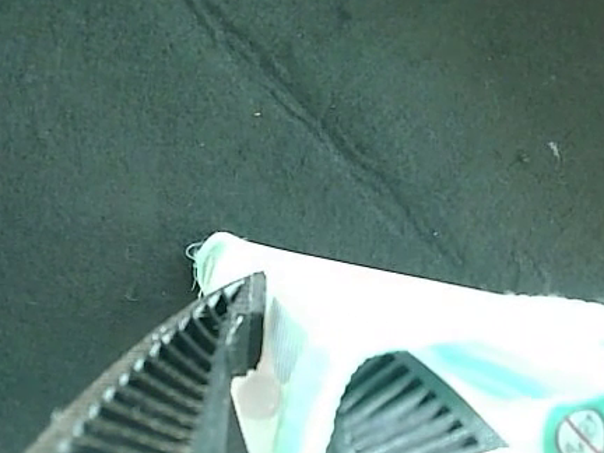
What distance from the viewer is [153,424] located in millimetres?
90

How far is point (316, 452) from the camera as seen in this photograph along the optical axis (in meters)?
0.096

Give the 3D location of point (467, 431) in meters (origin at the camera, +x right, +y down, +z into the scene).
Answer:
(0.023, 0.028, 0.086)

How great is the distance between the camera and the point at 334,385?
95 millimetres

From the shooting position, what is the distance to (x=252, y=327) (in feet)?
0.403

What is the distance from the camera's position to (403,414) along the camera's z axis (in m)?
0.091

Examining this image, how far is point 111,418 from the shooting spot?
0.091 meters

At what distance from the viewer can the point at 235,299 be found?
12.7 centimetres

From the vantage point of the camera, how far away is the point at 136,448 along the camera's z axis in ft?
0.283

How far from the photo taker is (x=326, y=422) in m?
0.095
